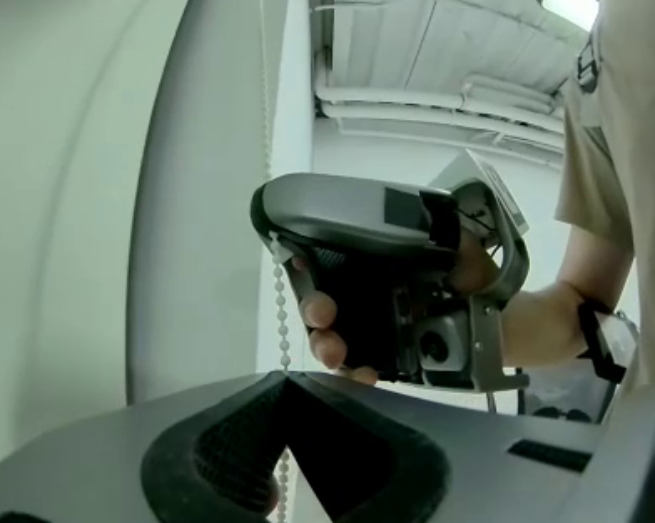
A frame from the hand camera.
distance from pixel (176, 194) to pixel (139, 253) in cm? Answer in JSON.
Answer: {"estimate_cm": 6.8}
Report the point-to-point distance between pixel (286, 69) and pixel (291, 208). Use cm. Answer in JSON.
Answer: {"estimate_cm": 28.2}
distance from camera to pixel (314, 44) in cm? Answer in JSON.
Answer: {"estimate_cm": 138.9}
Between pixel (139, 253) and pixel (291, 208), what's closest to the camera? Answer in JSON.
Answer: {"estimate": "pixel (291, 208)"}
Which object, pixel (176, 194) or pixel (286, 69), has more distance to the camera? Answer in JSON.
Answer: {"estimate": "pixel (286, 69)"}
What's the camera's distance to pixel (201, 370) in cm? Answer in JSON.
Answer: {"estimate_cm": 19.4}
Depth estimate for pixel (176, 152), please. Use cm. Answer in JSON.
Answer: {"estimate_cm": 21.6}
